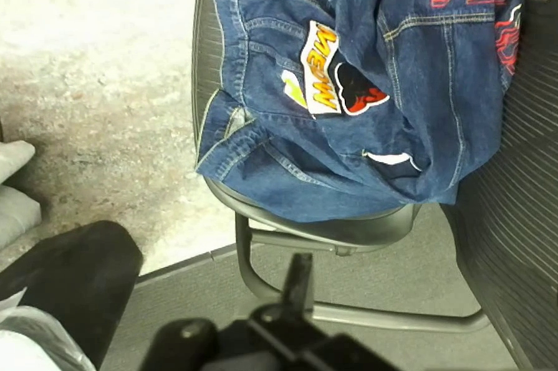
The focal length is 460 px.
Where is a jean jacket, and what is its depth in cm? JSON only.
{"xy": [350, 131], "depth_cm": 60.9}
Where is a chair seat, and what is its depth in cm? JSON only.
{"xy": [353, 232], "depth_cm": 82.0}
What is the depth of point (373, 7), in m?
0.59
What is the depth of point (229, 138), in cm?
71.9
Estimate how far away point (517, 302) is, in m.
0.59
